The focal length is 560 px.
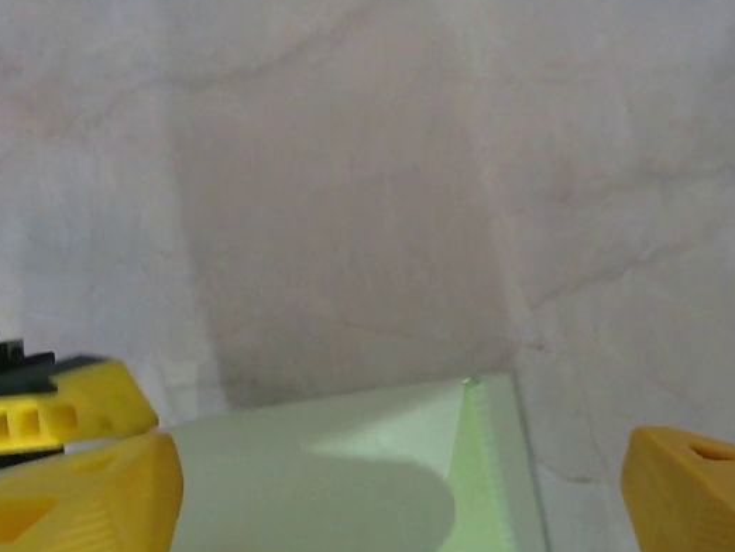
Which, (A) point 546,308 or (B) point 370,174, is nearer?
(A) point 546,308

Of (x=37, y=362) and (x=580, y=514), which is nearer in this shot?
(x=580, y=514)

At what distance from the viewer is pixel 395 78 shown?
269 millimetres

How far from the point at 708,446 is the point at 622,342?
0.14 metres

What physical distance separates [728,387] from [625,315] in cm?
4.2

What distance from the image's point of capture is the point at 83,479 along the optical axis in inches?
3.04

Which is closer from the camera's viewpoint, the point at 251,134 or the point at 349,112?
the point at 349,112

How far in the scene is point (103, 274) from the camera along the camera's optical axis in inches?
15.28

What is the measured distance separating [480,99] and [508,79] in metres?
0.01

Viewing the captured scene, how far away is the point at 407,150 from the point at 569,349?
0.12m

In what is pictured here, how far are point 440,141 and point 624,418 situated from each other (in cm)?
14.1

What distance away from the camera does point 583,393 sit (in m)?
0.22

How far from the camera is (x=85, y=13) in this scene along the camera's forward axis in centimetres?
41.1

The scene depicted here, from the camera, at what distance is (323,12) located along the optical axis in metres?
0.29

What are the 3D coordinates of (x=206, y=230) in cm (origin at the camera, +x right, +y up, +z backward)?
(-9.6, 2.7, -33.6)

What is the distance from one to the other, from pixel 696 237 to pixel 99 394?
0.23m

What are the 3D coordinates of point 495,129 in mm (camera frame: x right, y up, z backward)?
(57, 65, -241)

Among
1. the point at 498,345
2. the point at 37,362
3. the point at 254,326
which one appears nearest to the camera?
the point at 498,345

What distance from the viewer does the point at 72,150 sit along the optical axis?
41.3 cm

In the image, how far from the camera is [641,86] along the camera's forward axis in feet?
0.69

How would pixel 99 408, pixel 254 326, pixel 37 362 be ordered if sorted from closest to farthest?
1. pixel 99 408
2. pixel 37 362
3. pixel 254 326

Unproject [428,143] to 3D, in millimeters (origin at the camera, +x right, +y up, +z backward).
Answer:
(29, 63, -259)

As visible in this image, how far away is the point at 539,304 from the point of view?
230 millimetres
